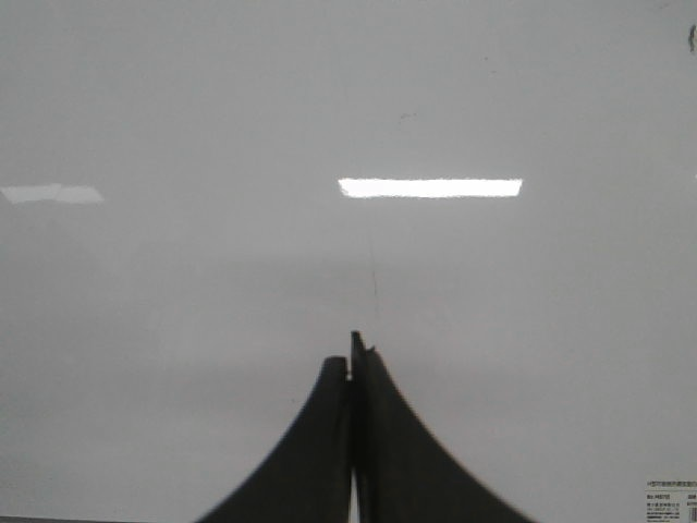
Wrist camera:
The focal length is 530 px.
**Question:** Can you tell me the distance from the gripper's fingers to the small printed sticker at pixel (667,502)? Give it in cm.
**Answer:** 29.7

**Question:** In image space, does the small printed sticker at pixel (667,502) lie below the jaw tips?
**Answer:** yes

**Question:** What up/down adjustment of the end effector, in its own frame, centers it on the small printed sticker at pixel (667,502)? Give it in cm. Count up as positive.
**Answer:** -18.0

